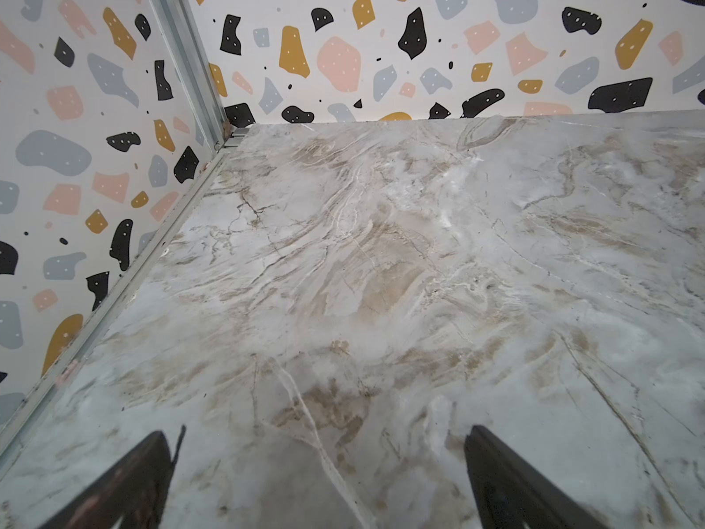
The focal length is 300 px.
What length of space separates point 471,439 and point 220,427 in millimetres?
143

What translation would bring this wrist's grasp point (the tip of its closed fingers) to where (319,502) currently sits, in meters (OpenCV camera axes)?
(-0.007, 0.059, 0.053)

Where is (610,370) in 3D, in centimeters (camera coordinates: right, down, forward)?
(14.7, 5.8, 18.6)

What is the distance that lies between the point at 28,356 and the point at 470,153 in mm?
465

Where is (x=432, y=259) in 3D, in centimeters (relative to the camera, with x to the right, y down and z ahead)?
(6.2, -0.3, 24.7)

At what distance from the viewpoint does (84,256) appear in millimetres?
274

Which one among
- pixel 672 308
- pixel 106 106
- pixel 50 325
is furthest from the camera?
pixel 106 106

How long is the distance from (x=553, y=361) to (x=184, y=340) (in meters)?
0.245

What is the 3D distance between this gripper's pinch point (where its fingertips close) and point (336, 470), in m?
0.079

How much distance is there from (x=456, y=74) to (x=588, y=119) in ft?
0.500

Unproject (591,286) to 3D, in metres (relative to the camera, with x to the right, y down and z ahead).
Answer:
(0.163, 0.015, 0.224)

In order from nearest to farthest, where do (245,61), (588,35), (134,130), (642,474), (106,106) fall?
1. (642,474)
2. (106,106)
3. (134,130)
4. (588,35)
5. (245,61)

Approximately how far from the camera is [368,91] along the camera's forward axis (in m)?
0.414

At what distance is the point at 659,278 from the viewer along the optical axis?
226mm

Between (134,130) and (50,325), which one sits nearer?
(50,325)

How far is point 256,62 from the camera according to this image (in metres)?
0.402

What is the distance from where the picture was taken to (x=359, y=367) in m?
0.191

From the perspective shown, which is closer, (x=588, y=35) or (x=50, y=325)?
(x=50, y=325)

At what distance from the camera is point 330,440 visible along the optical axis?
164 millimetres

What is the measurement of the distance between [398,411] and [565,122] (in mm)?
366

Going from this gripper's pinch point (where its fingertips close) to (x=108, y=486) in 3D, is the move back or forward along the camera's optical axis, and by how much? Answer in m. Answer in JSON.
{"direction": "back", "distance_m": 0.033}

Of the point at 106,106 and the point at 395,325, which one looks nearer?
the point at 395,325

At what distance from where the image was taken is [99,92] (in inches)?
11.18

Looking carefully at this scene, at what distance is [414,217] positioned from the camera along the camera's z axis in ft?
0.920

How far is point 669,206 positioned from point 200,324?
0.384 m

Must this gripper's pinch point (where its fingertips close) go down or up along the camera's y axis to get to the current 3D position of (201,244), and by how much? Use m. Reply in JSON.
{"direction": "up", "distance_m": 0.071}

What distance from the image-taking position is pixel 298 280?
239 millimetres
